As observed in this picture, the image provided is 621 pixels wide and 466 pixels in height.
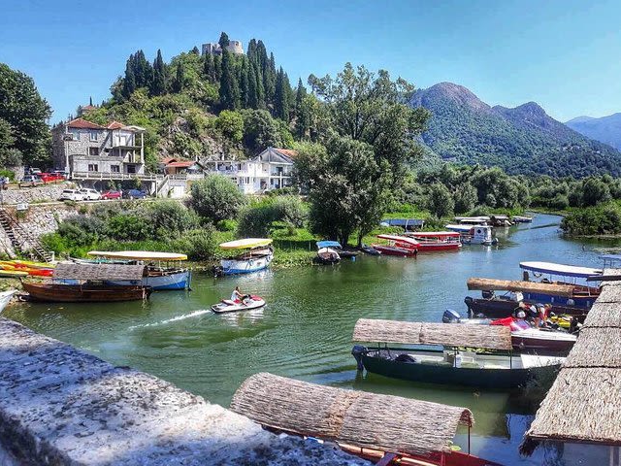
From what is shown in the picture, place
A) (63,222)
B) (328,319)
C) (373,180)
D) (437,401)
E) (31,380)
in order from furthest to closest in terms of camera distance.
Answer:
(373,180) → (63,222) → (328,319) → (437,401) → (31,380)

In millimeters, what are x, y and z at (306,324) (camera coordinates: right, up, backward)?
(-222, -4578, -26797)

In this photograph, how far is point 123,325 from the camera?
2677cm

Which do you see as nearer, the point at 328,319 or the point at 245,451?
the point at 245,451

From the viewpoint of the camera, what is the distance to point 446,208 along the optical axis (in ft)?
255

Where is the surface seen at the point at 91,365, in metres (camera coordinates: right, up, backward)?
(-1.55, -0.94, -3.78)

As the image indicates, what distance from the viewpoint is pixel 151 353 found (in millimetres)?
22569

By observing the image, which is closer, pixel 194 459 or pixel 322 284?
pixel 194 459

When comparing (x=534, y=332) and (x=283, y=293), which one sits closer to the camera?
(x=534, y=332)

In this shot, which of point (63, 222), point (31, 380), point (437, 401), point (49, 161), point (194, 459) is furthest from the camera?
point (49, 161)

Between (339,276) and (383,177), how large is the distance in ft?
50.9

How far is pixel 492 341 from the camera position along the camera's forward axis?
1832 cm

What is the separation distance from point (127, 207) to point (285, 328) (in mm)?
28379

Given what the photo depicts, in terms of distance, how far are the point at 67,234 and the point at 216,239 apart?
11906 mm

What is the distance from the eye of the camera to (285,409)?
1265 centimetres

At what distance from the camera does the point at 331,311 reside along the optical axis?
29463 mm

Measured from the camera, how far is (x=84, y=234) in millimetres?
43174

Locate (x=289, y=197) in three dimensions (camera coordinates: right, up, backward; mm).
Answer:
(-2248, 3802, -57562)

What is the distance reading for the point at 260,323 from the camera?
2691 cm

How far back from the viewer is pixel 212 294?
3311cm

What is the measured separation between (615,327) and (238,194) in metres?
43.6

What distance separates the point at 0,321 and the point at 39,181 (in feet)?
184

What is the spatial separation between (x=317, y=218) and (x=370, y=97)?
17097 mm
